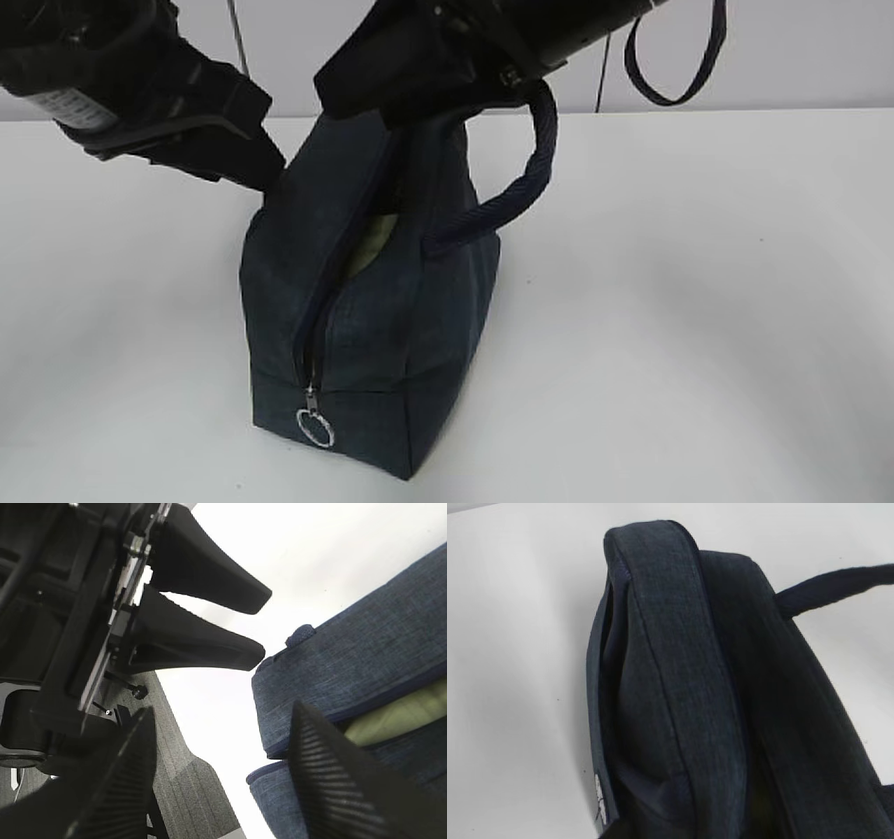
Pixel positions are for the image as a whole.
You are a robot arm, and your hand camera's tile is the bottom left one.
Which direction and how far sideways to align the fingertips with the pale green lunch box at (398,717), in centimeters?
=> From here, 9.3 cm right.
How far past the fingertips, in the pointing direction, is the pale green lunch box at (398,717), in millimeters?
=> The pale green lunch box at (398,717) is 50 mm ahead.
